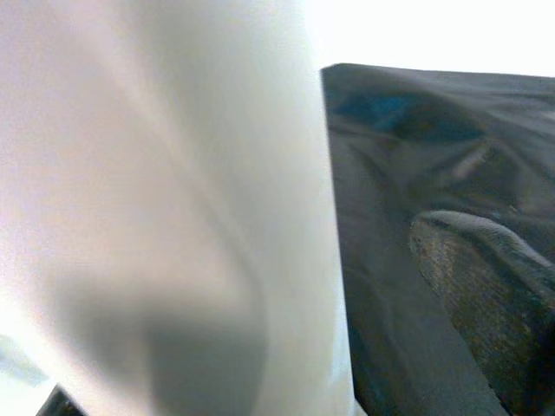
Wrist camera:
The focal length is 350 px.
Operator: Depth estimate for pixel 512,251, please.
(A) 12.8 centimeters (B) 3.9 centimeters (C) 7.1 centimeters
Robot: (C) 7.1 centimeters
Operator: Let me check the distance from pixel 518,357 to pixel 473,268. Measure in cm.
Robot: 1.8 centimeters
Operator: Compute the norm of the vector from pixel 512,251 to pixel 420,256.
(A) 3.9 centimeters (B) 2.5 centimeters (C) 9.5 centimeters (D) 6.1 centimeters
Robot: (B) 2.5 centimeters
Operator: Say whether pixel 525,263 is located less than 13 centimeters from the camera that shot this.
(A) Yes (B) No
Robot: (A) Yes
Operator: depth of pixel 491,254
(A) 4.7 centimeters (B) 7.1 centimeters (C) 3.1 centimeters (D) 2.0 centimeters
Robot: (B) 7.1 centimeters
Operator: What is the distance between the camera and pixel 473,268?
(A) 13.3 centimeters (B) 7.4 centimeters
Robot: (B) 7.4 centimeters
